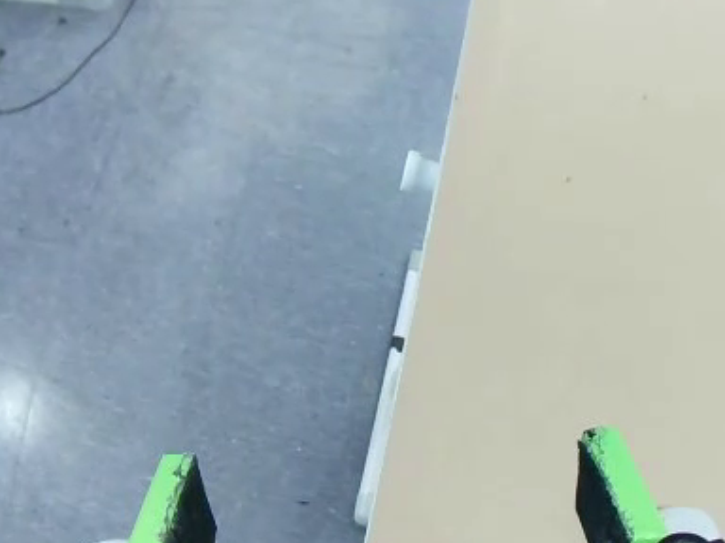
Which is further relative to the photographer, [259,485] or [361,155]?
[361,155]

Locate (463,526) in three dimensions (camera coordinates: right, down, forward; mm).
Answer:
(52, 135, 342)

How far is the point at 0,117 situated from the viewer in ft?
4.608

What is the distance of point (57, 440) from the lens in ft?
4.020

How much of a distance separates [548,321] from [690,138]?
17.6cm

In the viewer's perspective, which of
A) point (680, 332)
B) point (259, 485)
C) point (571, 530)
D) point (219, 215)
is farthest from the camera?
point (219, 215)

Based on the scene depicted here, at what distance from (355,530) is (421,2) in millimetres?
1175

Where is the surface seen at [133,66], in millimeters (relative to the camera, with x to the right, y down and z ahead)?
(-526, -461, 1451)

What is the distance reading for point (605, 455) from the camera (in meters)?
0.121

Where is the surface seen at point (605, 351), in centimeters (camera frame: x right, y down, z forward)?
(14.0, 4.7, 37.8)

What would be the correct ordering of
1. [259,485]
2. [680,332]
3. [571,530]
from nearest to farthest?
[571,530], [680,332], [259,485]

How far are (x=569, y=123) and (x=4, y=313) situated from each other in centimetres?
124.5

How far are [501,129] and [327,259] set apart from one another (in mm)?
949

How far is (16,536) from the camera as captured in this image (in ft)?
3.822

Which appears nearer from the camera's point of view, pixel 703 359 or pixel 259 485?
pixel 703 359

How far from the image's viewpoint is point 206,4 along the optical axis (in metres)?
1.506

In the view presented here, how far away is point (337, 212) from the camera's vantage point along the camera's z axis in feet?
4.515

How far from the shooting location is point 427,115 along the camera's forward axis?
1.446 metres

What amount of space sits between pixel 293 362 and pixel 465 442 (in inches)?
37.61

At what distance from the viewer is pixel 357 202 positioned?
54.52 inches

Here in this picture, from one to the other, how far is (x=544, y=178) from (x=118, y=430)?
1077mm

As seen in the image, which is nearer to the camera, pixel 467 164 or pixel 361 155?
pixel 467 164

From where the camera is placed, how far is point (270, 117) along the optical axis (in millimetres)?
1431
